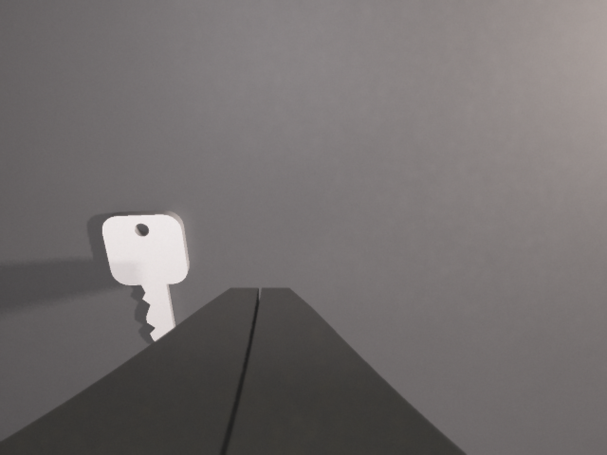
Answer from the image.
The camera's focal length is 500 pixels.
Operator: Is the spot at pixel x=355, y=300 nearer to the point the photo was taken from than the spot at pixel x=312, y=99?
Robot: Nope
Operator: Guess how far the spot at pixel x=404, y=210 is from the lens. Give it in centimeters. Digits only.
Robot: 14.0
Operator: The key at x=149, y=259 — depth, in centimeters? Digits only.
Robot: 14.1
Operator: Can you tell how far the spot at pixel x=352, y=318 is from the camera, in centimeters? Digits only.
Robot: 15.5
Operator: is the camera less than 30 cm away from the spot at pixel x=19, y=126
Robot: Yep
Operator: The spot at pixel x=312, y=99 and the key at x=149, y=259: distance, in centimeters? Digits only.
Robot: 6.3
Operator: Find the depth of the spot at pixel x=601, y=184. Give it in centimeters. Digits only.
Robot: 13.7
